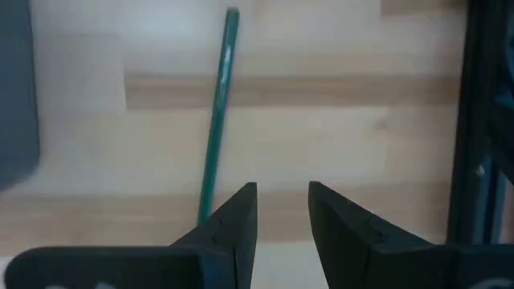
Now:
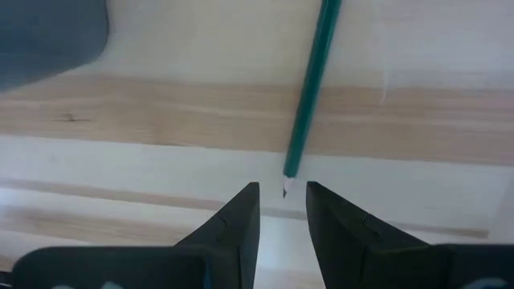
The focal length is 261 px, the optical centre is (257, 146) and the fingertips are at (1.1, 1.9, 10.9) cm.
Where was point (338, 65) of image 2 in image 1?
[223, 178]
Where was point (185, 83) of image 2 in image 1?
[107, 196]
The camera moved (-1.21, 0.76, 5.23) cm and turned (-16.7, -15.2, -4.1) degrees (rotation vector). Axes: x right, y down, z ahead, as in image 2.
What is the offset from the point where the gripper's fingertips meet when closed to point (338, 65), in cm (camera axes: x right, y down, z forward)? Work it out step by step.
Same point in image 1: (223, 178)
Lens distortion: small
Without the rotation = (223, 178) rotated by (16.7, 15.2, 4.1) degrees = (294, 101)
Shift in x = 294 - 338 = -44 px
Pixels from centre = 294 - 257 = 37 px
Depth = (focal length * move right - pixels from centre * move ahead) / shift = (261 * (-1.21) - 37 * 5.23) / (-44) = (-315.81 - 193.51) / (-44) = -509.32 / (-44) = 11.6 cm
Right of the camera = (x - centre x) * depth / focal length = (338 - 257) * 11.6 / 261 = 3.6 cm
Down from the camera = (y - centre y) * depth / focal length = (65 - 146) * 11.6 / 261 = -3.6 cm
From the fingertips = (right, down, depth) - fingertips = (3.6, -3.6, 11.6) - (1.1, 1.9, 10.9) = (2.5, -5.5, 0.7) cm
Between the fingers? no
